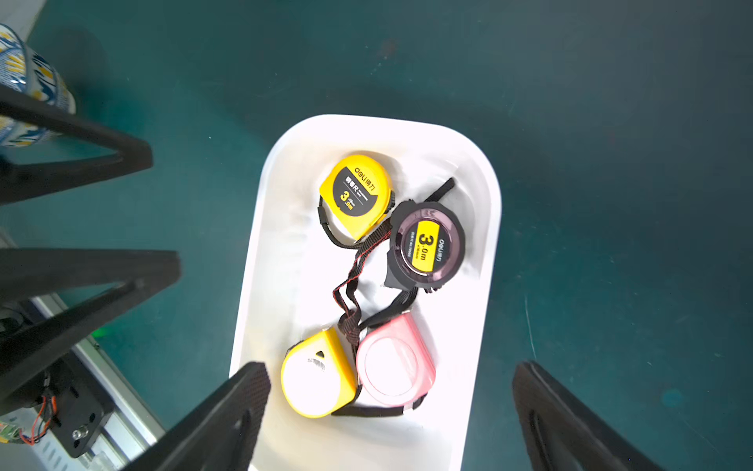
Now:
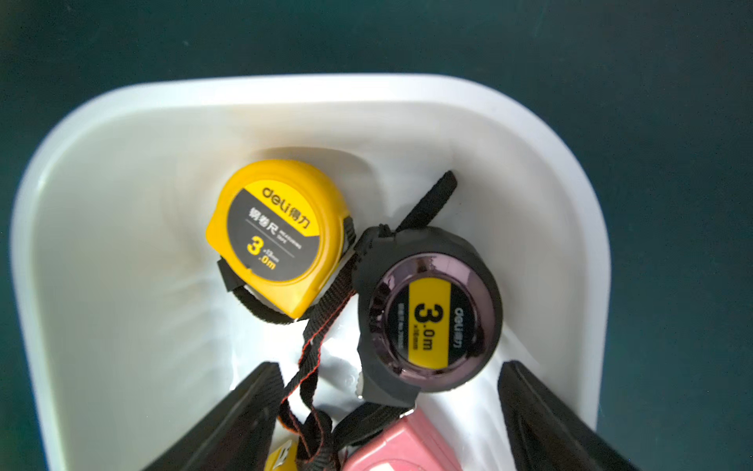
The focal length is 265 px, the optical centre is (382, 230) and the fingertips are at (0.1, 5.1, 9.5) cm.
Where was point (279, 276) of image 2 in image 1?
[353, 213]
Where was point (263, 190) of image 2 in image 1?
[355, 168]
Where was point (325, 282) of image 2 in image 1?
[374, 223]
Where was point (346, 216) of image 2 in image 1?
[392, 191]
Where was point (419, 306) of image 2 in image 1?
[421, 235]
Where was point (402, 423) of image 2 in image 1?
[402, 316]
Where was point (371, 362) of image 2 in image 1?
[393, 262]
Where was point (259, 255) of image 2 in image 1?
[345, 201]
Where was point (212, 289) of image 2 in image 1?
[309, 222]
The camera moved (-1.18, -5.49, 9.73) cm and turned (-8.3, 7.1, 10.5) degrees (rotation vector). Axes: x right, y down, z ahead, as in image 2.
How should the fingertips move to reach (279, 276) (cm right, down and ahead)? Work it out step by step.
Match in image 1: (353, 213)
Lens distortion: small
Corrected for the turn = (353, 213) rotated by (8.3, -7.1, -10.5) degrees = (312, 182)
Parallax in y = 182 - 276 = -94 px
Pixels from centre = 182 - 230 = -48 px
Depth = (focal length * move down - pixels from centre * move ahead) / parallax = (265 * (-5.49) - (-48) * 9.73) / (-94) = (-1454.85 - (-467.04)) / (-94) = -987.81 / (-94) = 10.5 cm
Right of the camera = (x - centre x) * depth / focal length = (279 - 382) * 10.5 / 265 = -4.1 cm
Down from the camera = (y - centre y) * depth / focal length = (276 - 230) * 10.5 / 265 = 1.8 cm
Offset = (right, down, depth) - fingertips = (-4.1, 1.8, 10.5) - (0.1, 5.1, 9.5) = (-4.2, -3.3, 1.0) cm
Between the fingers? no
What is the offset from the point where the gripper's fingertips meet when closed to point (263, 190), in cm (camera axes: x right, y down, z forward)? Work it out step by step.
Match in image 1: (355, 168)
Lens distortion: small, but non-square pixels can throw off triangulation
Estimated depth: about 10.4 cm
Right of the camera = (x - centre x) * depth / focal length = (263 - 382) * 10.4 / 265 = -4.7 cm
Down from the camera = (y - centre y) * depth / focal length = (190 - 230) * 10.4 / 265 = -1.6 cm
Offset = (right, down, depth) - fingertips = (-4.7, -1.6, 10.4) - (0.1, 5.1, 9.5) = (-4.8, -6.7, 0.9) cm
Between the fingers? no
